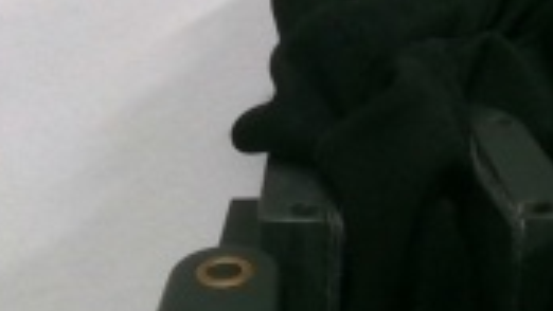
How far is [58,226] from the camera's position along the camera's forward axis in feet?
0.380

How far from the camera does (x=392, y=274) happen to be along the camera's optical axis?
0.273ft

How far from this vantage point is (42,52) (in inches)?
5.20

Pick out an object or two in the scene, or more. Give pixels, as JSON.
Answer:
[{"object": "cloth", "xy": [411, 172]}]

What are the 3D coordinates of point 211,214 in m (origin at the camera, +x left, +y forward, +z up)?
(0.011, 0.118, -0.010)

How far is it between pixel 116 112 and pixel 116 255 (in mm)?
27

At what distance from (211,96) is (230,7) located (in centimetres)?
2.2

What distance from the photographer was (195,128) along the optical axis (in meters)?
0.126

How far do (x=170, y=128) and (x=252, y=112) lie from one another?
16mm

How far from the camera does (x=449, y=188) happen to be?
87 mm

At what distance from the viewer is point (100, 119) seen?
4.96 inches

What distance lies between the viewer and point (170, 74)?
0.131 meters

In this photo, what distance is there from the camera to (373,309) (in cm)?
8.3

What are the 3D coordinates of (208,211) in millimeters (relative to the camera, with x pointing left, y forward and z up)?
(11, 119, -9)
